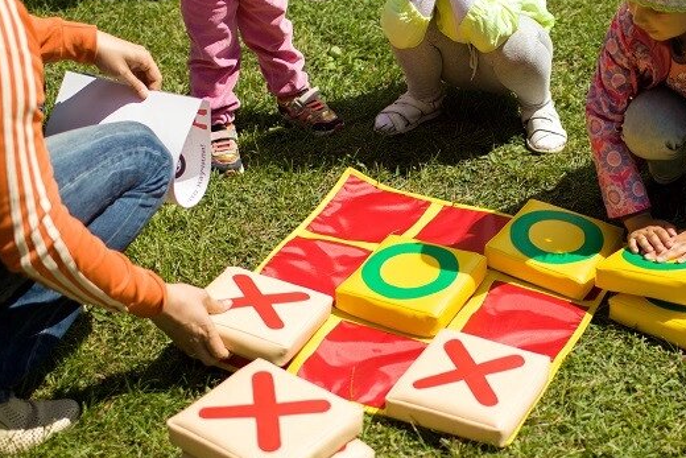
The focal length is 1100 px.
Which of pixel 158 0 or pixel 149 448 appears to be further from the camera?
pixel 158 0

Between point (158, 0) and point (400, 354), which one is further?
point (158, 0)

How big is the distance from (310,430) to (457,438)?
0.45m

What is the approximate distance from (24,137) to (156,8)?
8.82ft

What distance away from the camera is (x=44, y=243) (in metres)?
2.25

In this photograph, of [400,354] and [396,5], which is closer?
[400,354]

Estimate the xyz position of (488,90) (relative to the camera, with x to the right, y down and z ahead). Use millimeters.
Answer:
(526, -500, 3941)

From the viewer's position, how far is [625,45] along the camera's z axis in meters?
3.11

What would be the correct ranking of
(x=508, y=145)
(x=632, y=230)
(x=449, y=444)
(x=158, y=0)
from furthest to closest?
(x=158, y=0) > (x=508, y=145) > (x=632, y=230) > (x=449, y=444)

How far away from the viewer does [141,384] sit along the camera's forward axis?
9.54 ft

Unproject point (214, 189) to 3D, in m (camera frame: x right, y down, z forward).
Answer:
(-0.42, -0.13, 3.69)

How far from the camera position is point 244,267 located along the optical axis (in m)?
3.37

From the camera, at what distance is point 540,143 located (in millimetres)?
3717

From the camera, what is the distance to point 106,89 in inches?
122

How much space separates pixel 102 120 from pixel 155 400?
0.78 metres

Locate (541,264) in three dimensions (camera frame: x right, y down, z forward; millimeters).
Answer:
(555, 100, 3058)

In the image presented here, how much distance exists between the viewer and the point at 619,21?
10.2 ft

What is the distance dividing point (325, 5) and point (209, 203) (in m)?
1.42

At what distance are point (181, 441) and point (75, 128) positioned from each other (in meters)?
0.98

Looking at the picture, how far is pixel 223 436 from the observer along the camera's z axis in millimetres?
2393

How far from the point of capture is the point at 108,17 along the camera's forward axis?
185 inches

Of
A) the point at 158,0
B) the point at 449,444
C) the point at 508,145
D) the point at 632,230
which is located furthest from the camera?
the point at 158,0

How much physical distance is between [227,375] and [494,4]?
149cm
